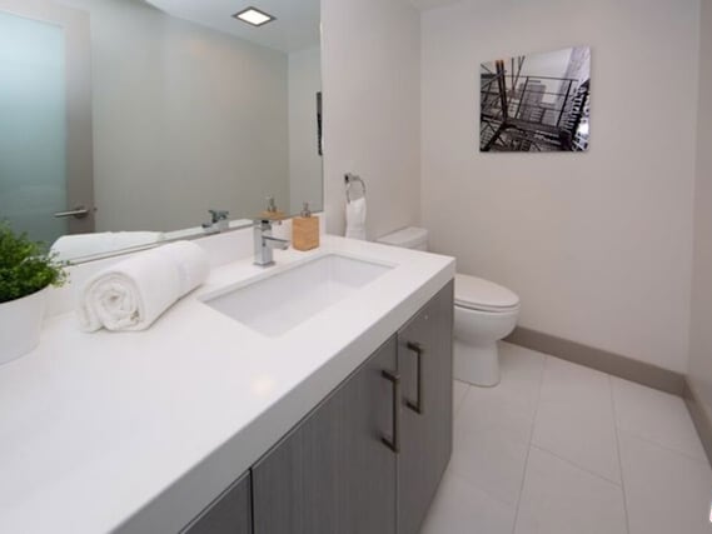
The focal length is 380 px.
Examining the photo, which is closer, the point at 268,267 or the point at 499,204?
the point at 268,267

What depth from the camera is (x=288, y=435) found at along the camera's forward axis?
0.56 m

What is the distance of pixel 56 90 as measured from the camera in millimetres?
860

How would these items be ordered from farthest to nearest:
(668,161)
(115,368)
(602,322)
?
1. (602,322)
2. (668,161)
3. (115,368)

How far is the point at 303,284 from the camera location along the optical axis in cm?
127

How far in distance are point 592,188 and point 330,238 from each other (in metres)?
1.39

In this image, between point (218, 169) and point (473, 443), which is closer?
point (218, 169)

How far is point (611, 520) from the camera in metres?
1.21

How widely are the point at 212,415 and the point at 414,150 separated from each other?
2241 millimetres

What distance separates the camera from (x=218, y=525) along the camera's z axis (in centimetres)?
46

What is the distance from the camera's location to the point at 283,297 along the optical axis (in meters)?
1.20

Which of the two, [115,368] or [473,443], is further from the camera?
[473,443]

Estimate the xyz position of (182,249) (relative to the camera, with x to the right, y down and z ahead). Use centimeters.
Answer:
(-42, -4, 95)

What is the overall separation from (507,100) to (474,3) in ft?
1.95

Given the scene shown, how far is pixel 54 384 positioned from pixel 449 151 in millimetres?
2263

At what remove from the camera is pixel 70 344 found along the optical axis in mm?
725

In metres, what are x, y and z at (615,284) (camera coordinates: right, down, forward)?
(1.34, 0.09, 1.93)

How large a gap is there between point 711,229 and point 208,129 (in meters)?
1.90

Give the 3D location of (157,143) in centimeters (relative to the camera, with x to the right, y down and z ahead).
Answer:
(-53, -33, 106)

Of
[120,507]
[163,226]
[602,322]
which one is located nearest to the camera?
[120,507]

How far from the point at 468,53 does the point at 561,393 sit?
6.38ft

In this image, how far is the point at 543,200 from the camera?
6.85ft

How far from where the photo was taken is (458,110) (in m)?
2.31
